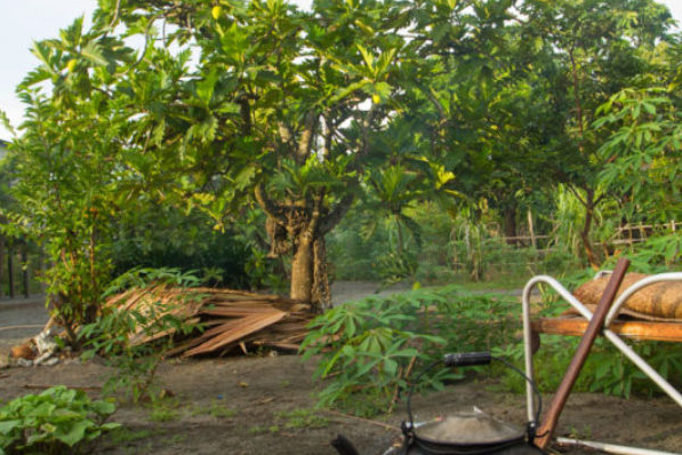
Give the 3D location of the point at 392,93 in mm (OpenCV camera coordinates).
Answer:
(464, -1210, 5203)

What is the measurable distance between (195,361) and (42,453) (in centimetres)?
255

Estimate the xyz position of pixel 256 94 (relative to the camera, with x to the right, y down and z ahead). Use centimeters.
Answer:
(-74, -116, 502)

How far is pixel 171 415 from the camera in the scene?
3.16 meters

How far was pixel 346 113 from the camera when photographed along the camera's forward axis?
5.39 metres

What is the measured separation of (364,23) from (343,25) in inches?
7.2

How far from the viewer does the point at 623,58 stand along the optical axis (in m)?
5.56

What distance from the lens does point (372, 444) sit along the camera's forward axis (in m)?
2.61

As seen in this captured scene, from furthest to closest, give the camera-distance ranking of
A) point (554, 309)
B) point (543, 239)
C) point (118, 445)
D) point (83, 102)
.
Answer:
point (543, 239) → point (83, 102) → point (554, 309) → point (118, 445)

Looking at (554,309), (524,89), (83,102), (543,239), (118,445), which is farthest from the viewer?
(543,239)

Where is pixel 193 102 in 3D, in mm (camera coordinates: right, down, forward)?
(-985, -836, 3856)

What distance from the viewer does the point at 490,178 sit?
510 cm

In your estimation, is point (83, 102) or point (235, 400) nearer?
point (235, 400)

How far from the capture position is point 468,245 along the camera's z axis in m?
13.3

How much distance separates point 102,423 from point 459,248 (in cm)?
1203

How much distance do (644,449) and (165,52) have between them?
4.20 metres

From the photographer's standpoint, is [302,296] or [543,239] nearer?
[302,296]

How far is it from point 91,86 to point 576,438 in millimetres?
4068

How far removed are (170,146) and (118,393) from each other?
1822mm

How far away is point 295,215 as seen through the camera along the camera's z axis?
5.42 meters

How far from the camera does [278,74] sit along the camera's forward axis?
423 centimetres

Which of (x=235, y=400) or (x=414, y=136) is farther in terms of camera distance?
(x=414, y=136)

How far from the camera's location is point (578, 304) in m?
2.34
